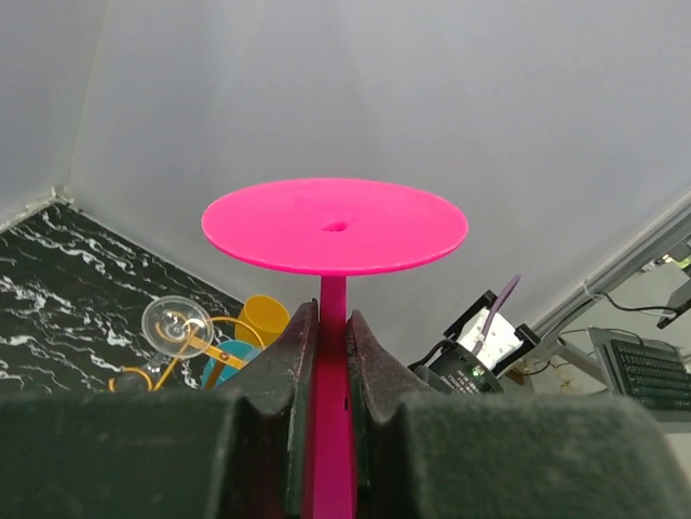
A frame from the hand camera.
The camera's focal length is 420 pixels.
[INFO] true distance point (50, 374) to point (525, 427): 77.9 cm.
[INFO] point (558, 49) distance to camera: 63.1 cm.
[INFO] point (474, 254) z-depth: 84.2 cm.
[INFO] farther one between point (50, 374) and point (525, 427): Point (50, 374).
[INFO] est. distance point (222, 309) to point (558, 49): 77.5 cm.
[INFO] spatial distance point (474, 254) to point (54, 301): 77.9 cm.
[INFO] lens-to-point (363, 216) distance: 12.7 cm.
